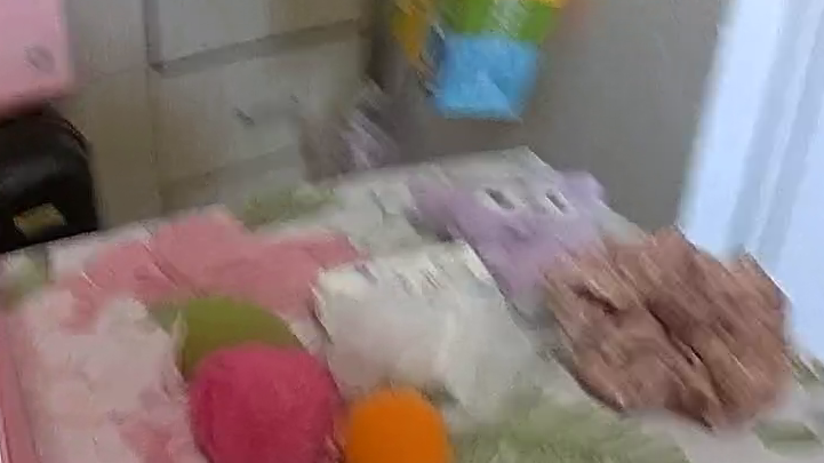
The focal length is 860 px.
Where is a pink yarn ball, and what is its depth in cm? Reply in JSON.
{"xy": [261, 418], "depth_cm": 29.6}
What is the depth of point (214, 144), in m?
1.166
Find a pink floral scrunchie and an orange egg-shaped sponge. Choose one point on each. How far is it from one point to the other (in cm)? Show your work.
Pink floral scrunchie: at (672, 327), depth ≈ 37.4 cm
Orange egg-shaped sponge: at (398, 453), depth ≈ 29.8 cm
Difference in the image plane ≈ 12.1 cm
Depth difference = 37.4 - 29.8 = 7.6 cm
Total distance = √(difference in the image plane² + depth difference²) = √(12.1² + 7.6²) = 14.3 cm
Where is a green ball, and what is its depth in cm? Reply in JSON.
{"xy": [226, 327], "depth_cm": 32.8}
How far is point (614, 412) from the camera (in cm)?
37.0
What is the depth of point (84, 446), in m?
0.316
